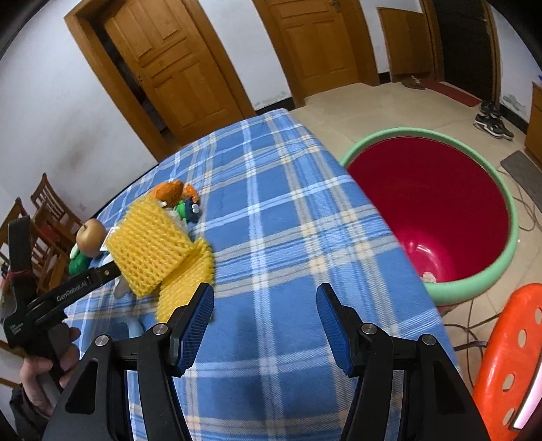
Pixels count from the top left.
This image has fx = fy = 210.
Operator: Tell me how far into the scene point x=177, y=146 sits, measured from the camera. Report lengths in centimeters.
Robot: Looks like 205.5 centimeters.
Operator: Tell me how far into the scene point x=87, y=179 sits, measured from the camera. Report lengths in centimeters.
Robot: Looks like 152.3 centimeters.
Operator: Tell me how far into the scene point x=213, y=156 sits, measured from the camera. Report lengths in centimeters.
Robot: Looks like 33.6 centimeters.
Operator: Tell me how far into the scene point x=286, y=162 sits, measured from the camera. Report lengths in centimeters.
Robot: Looks like 25.8 centimeters.
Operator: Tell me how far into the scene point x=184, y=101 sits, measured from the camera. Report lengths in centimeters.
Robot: Looks like 171.8 centimeters.
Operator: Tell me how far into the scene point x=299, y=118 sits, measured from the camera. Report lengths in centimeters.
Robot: Looks like 159.3 centimeters.
